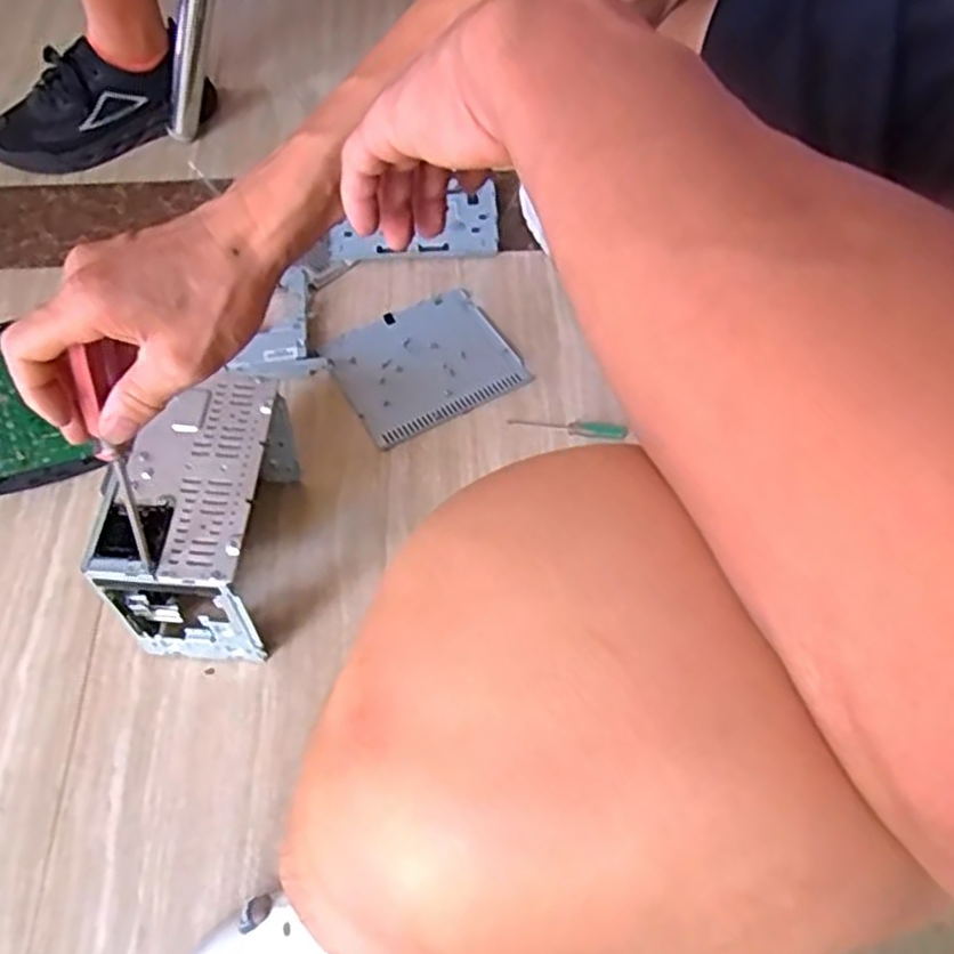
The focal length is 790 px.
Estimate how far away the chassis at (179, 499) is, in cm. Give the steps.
Opposite edges: (221, 372), (211, 660)
Real span across the line of sight ≈ 23.1 cm
Span in the image = √((221 − 211)² + (660 − 372)²) = 288 px
Depth = focal length × real span / span in the image = 790 × 23.1 / 288 = 63.4 cm
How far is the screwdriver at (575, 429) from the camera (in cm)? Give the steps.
Opposite edges: (507, 422), (629, 432)
Real span across the line of sight ≈ 12.2 cm
Span in the image = √((629 − 507)² + (432 − 422)²) = 122 px
Depth = focal length × real span / span in the image = 790 × 12.2 / 122 = 79.0 cm
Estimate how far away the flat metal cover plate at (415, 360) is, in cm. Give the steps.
Opposite edges: (348, 401), (498, 329)
Real span across the line of sight ≈ 17.7 cm
Span in the image = √((498 − 348)² + (401 − 329)²) = 166 px
Depth = focal length × real span / span in the image = 790 × 17.7 / 166 = 84.2 cm
